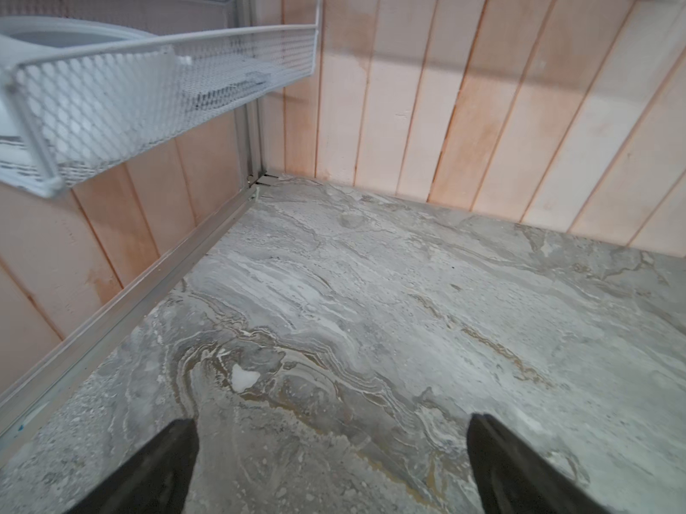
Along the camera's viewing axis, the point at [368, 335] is 9.4 inches out.
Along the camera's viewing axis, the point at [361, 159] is 17.7 inches out.
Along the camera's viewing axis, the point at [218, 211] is 15.8 inches out.
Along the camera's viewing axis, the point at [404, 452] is 7.0 inches out.
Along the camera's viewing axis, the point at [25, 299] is 8.6 inches out.
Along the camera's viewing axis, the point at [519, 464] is 2.8 inches out.
